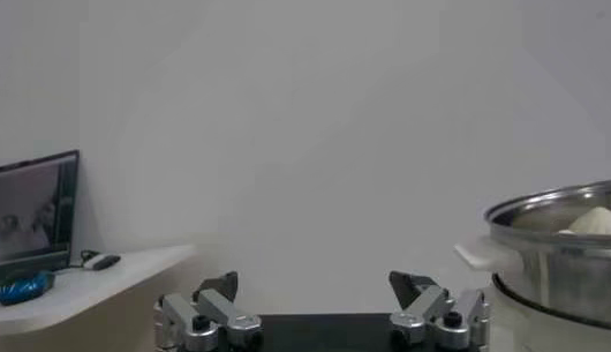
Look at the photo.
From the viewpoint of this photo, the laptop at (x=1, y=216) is 29.8 in away.
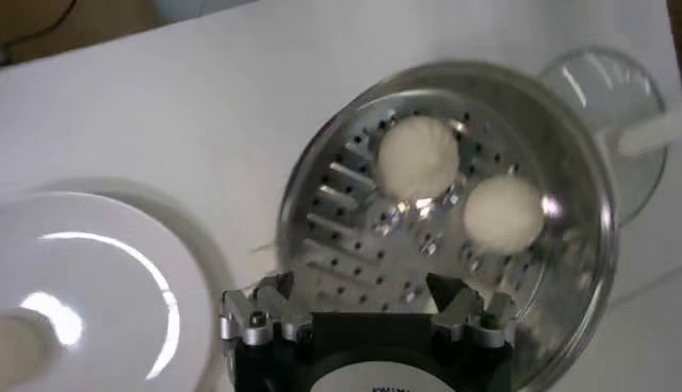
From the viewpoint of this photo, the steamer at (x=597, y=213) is 12.4 in away.
